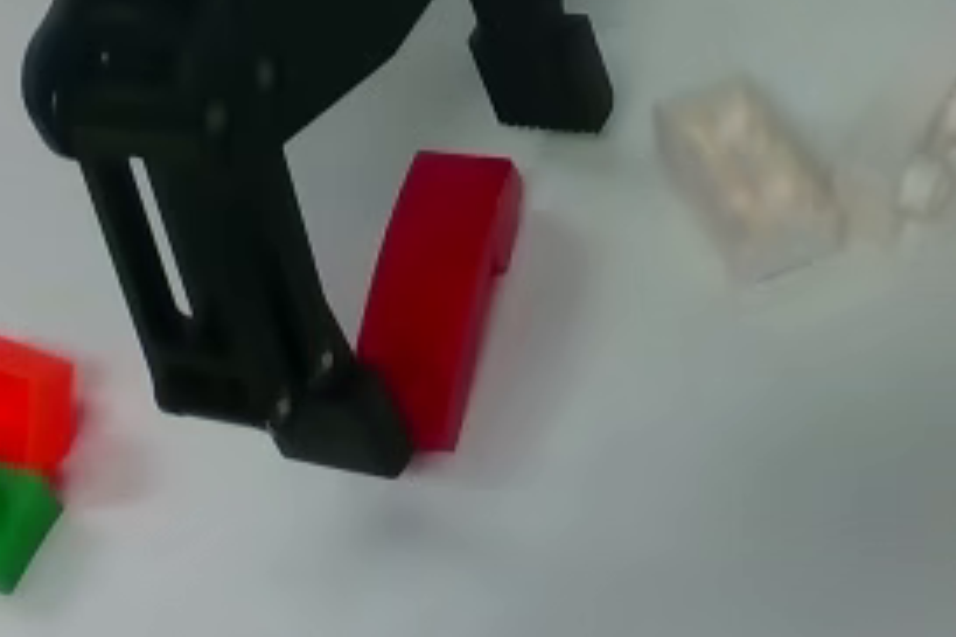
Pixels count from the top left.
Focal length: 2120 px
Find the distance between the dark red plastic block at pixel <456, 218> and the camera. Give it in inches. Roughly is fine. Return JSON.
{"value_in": 12}

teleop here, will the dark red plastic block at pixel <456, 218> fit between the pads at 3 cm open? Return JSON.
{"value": true}

